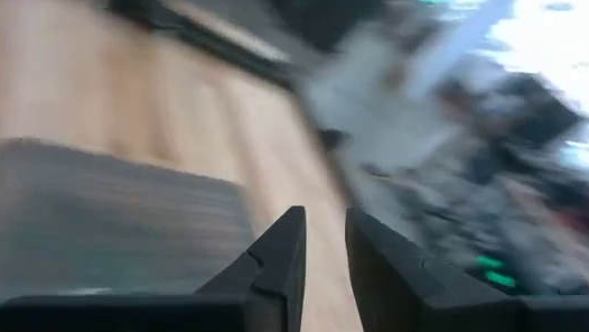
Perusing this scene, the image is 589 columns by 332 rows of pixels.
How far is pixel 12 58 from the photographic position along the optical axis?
0.363 m

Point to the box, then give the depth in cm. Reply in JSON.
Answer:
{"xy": [102, 223], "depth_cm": 24.4}

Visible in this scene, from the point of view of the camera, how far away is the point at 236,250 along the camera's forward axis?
338 mm

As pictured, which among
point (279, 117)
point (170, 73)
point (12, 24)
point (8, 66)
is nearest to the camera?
point (8, 66)

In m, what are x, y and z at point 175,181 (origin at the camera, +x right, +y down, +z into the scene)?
(-0.114, 0.014, 0.345)

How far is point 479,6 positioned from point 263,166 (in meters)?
3.524

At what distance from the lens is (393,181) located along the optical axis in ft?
11.283

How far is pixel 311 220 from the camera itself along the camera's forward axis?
548mm

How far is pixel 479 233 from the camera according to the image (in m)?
2.837

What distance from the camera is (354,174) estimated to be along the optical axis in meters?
3.313

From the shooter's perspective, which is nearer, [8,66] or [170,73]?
[8,66]

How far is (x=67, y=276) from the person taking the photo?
0.211 m

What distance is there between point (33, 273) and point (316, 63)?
446.4 cm

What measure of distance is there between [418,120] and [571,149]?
1223 millimetres

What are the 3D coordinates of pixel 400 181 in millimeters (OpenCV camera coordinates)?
(982, 139, 3384)

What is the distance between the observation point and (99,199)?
0.835 ft

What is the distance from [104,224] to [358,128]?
12.119 ft

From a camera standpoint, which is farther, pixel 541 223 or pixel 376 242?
pixel 541 223
